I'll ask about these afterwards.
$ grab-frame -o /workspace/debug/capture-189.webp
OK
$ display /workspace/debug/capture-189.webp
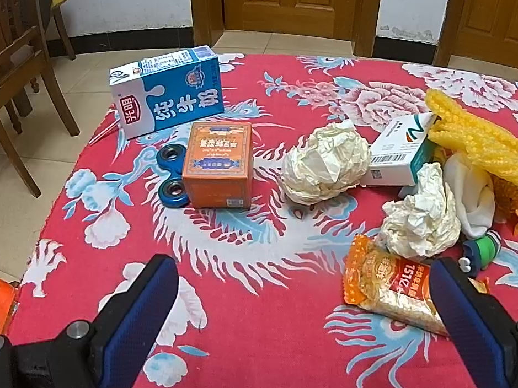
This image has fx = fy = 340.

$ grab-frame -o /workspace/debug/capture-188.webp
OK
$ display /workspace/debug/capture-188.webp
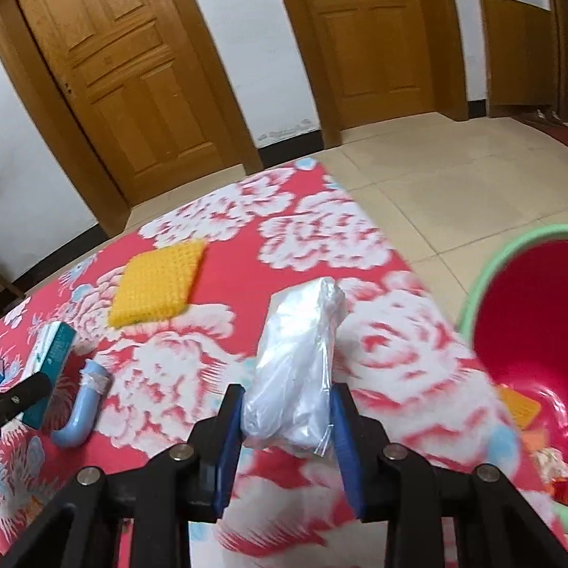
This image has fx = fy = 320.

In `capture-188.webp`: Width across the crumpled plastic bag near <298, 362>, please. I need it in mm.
I'd estimate 29 mm.

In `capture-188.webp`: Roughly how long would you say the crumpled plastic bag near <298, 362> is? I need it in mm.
I make the crumpled plastic bag near <298, 362> about 65 mm.

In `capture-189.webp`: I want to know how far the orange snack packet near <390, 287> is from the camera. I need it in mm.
About 186 mm from the camera.

